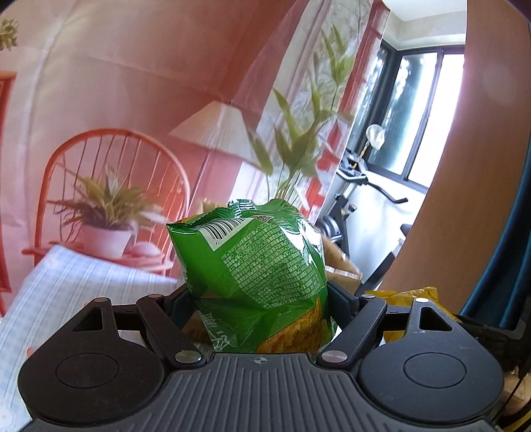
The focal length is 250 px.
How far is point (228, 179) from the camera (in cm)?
66.7
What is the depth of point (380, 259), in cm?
143.1
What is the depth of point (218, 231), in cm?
10.8
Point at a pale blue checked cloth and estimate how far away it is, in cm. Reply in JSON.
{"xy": [83, 289], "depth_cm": 39.1}
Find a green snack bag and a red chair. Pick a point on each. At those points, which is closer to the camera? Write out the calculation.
Green snack bag: at (256, 266), depth ≈ 10.4 cm
Red chair: at (110, 162), depth ≈ 47.7 cm
Depths: 10.4 < 47.7
Closer to the camera: green snack bag
